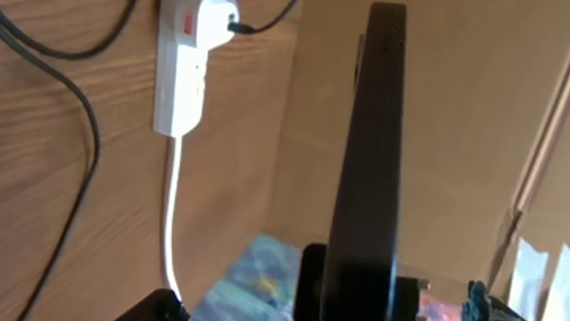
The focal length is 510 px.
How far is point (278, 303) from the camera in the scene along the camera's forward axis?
109.4cm

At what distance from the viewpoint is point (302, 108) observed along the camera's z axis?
901 millimetres

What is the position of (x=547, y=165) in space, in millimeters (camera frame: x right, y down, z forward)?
(416, 9, 770)

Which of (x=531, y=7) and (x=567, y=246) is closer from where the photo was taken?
(x=531, y=7)

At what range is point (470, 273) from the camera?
878 millimetres

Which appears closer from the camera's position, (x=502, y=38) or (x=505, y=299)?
(x=502, y=38)

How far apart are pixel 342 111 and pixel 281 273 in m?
0.386

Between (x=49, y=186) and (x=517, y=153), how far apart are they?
2.179ft

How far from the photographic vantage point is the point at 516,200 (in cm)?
80.5

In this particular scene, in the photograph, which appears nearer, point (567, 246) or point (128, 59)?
point (128, 59)

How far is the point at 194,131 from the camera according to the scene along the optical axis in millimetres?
621

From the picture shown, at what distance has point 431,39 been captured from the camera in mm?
778

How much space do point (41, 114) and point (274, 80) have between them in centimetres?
46.7

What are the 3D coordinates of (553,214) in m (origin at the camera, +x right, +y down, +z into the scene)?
(0.436, 0.088, 0.790)

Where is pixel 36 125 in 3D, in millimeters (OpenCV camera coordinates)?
(-181, -26, 388)

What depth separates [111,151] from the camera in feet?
1.584

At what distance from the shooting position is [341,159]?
904mm

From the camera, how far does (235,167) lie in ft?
2.570

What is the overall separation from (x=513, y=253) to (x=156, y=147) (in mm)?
619

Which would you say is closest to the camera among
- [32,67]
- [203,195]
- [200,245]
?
[32,67]

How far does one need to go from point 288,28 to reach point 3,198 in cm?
52.9

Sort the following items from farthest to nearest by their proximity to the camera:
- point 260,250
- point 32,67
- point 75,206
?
point 260,250 → point 75,206 → point 32,67

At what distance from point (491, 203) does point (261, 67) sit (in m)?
0.437
